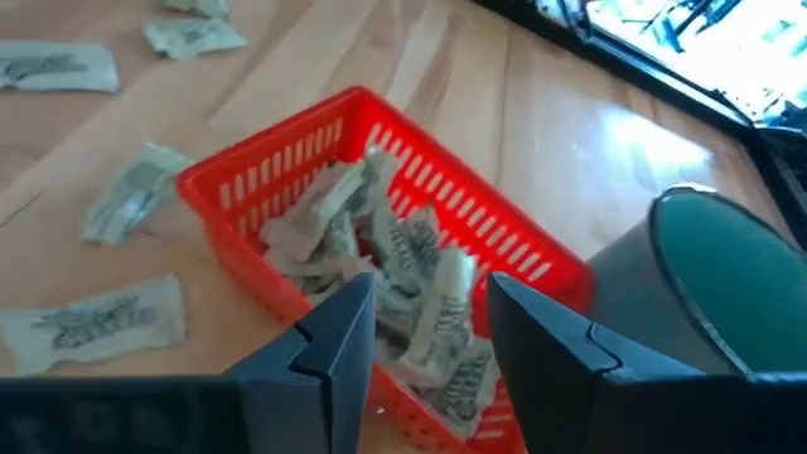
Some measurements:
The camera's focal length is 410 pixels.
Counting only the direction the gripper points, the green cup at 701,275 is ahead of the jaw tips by 95 millimeters.
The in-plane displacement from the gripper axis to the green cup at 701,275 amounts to 147 millimeters to the right and 44 millimeters down.
